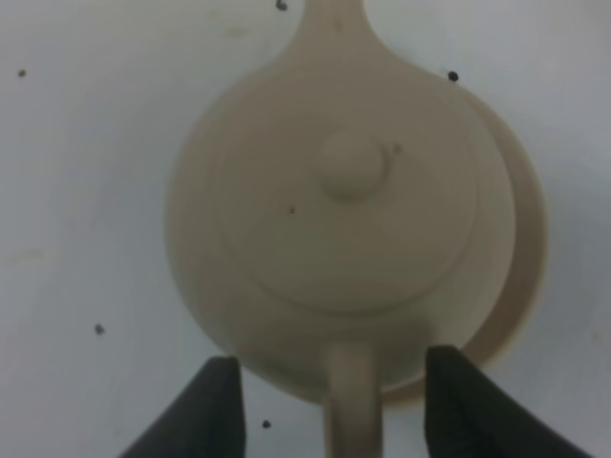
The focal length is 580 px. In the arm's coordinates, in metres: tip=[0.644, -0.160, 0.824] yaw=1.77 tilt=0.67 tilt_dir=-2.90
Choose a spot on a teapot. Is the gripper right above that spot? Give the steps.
Teapot: at (349, 220)
Spot straight below the gripper: (315, 379)
Error right in the image: about 0.009 m
Error up in the image: about 0.042 m
Image right, in the arm's axes = (cos(yaw), sin(yaw)) = (cos(1.77), sin(1.77)) = (-0.198, 0.980)
Image up, in the arm's axes = (-sin(yaw), cos(yaw)) = (-0.980, -0.198)
Move = error right * image right + error up * image up = 0.009 * (-0.198, 0.980) + 0.042 * (-0.980, -0.198) = (-0.043, 0.001) m
Goal = tip + move = (0.644, -0.160) + (-0.043, 0.001) = (0.601, -0.159) m
Distance to move = sqrt((-0.043)^2 + 0.001^2) = 0.043 m
Lined up (within 0.02 m)? 0.043 >= 0.02, so no
